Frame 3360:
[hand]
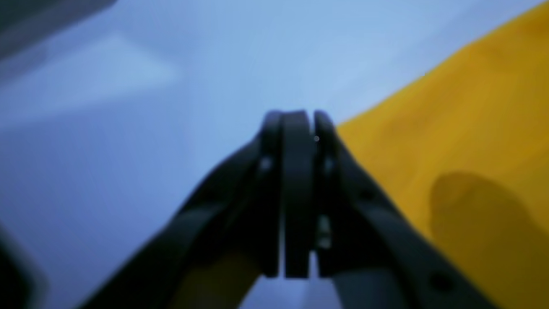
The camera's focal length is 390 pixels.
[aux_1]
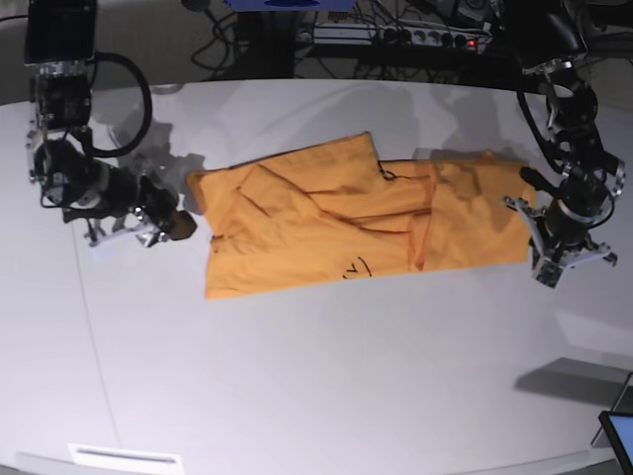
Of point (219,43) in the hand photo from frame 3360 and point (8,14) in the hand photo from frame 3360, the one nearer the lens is point (219,43) in the hand photo from frame 3360.
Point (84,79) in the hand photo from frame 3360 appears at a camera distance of 37.5 cm.
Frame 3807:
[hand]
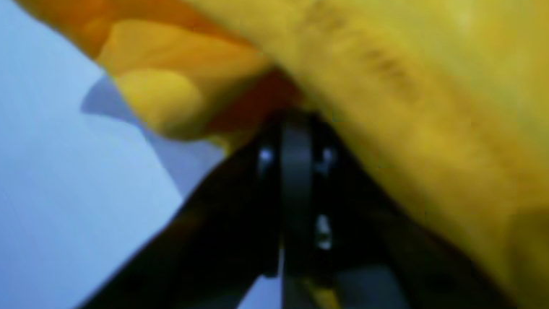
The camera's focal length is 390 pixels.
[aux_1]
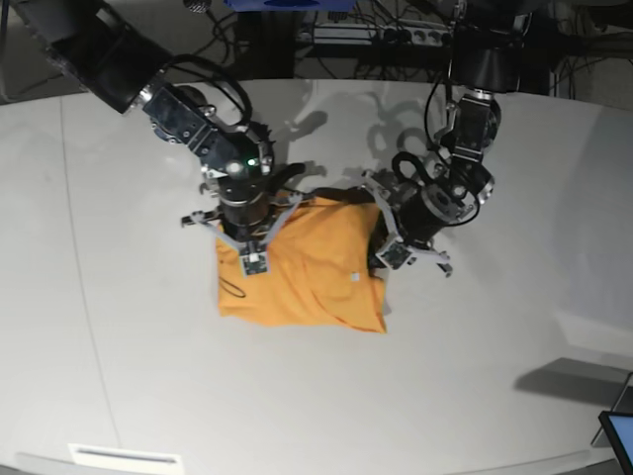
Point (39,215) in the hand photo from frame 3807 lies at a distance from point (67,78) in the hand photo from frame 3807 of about 5.3 cm.
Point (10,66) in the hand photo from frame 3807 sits 16.7 cm from the camera.
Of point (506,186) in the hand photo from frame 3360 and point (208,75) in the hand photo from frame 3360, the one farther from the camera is point (208,75) in the hand photo from frame 3360.
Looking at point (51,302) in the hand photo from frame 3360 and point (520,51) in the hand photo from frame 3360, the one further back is point (51,302) in the hand photo from frame 3360.
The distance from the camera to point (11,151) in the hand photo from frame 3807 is 15.0 cm.
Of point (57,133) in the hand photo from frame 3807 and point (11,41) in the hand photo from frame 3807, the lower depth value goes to point (57,133) in the hand photo from frame 3807.
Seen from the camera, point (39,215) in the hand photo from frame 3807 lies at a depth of 13.6 cm.
